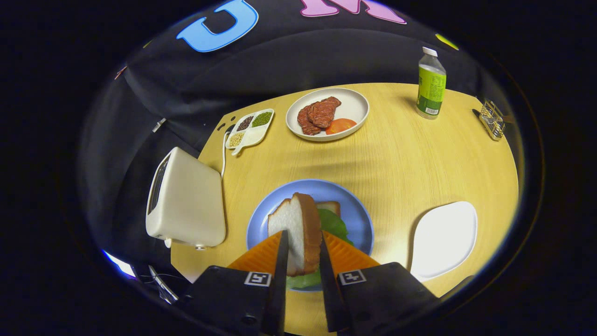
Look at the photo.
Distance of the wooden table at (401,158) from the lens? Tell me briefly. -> Its depth is about 233 millimetres.
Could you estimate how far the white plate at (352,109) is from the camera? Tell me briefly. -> I'd estimate 331 millimetres.
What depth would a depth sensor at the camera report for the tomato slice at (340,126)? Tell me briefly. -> It's 305 millimetres away.
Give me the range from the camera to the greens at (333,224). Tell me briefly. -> About 193 millimetres from the camera.
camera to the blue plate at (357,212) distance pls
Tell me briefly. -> Estimated at 205 millimetres.
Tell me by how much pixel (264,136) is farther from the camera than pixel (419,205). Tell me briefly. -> 215 millimetres, approximately.
